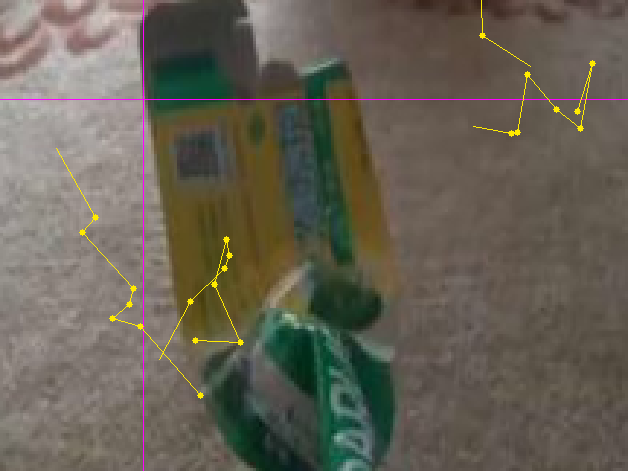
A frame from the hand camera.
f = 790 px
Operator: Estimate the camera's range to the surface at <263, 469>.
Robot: 212 mm
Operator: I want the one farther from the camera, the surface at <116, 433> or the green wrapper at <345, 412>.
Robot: the surface at <116, 433>
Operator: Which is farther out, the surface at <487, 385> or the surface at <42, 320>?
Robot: the surface at <42, 320>
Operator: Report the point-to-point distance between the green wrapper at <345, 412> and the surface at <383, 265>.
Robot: 70 mm
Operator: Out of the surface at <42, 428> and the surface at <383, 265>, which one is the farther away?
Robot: the surface at <42, 428>
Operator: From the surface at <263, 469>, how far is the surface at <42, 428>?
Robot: 111 mm
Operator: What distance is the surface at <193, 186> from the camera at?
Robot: 255 mm
